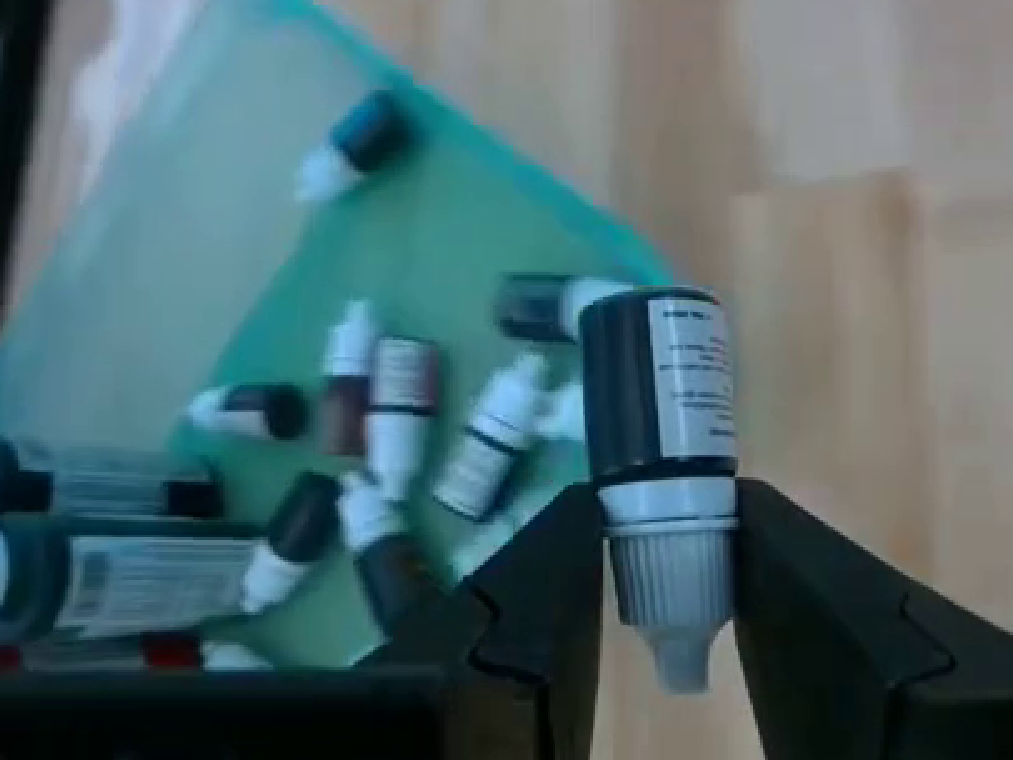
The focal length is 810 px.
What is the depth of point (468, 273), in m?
0.255
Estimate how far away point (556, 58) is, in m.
0.255
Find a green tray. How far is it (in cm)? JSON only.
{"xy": [201, 278], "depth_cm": 28.2}
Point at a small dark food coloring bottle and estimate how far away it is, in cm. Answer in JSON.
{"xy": [401, 583], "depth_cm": 22.8}
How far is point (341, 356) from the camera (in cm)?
25.0
